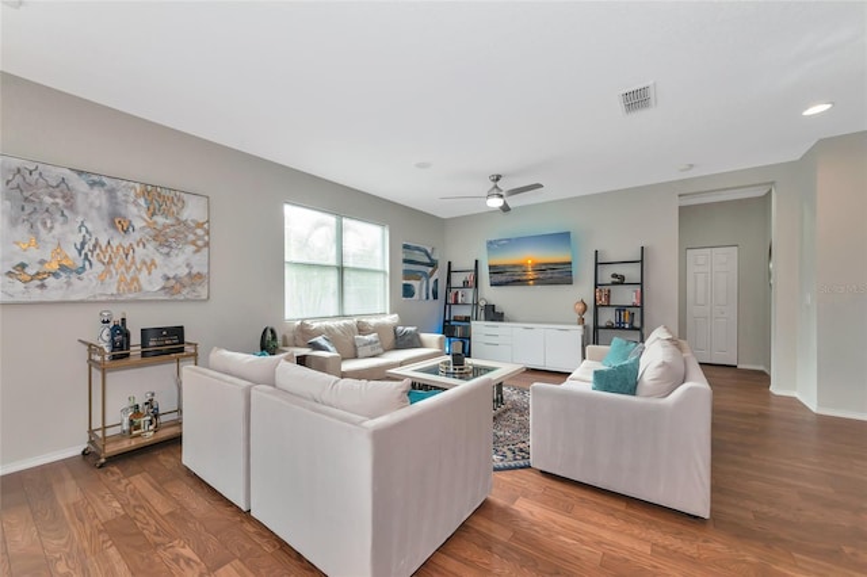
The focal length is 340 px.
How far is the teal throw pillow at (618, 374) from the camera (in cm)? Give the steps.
Opposite edges: (592, 376), (638, 376)
Actual size ≈ 28.7 cm
Size in the image = 638 − 592 = 46 px
Depth = focal length × actual size / size in the image = 340 × 28.7 / 46 = 212.1 cm
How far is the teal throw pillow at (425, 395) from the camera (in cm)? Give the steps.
Opposite edges: (409, 403), (443, 390)
Actual size ≈ 20.2 cm
Size in the image = √((443 − 409)² + (403 − 390)²) = 36 px
Depth = focal length × actual size / size in the image = 340 × 20.2 / 36 = 190.8 cm
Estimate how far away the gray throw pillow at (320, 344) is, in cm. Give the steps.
Opposite edges: (307, 344), (336, 348)
Actual size ≈ 31.5 cm
Size in the image = √((336 − 307)² + (348 − 344)²) = 29 px
Depth = focal length × actual size / size in the image = 340 × 31.5 / 29 = 369.3 cm
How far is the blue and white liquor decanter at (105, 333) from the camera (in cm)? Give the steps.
Opposite edges: (108, 310), (106, 351)
Actual size ≈ 31.5 cm
Size in the image = √((108 − 106)² + (351 − 310)²) = 41 px
Depth = focal length × actual size / size in the image = 340 × 31.5 / 41 = 261.2 cm
